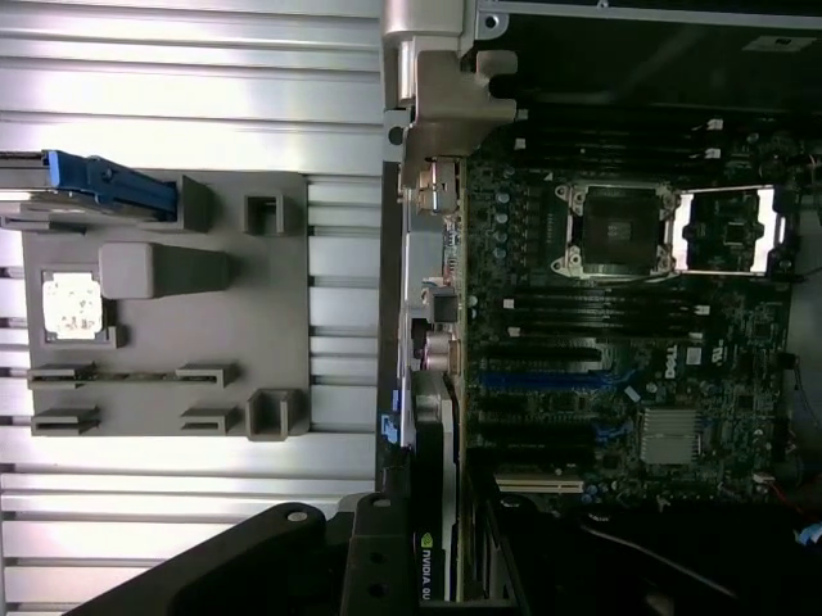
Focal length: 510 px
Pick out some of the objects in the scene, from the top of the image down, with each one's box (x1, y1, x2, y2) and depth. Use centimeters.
green computer motherboard: [447, 113, 801, 506]; 38.8 cm
gray plastic holder: [245, 389, 310, 441]; 38.7 cm
silver heat sink: [641, 408, 699, 465]; 39.5 cm

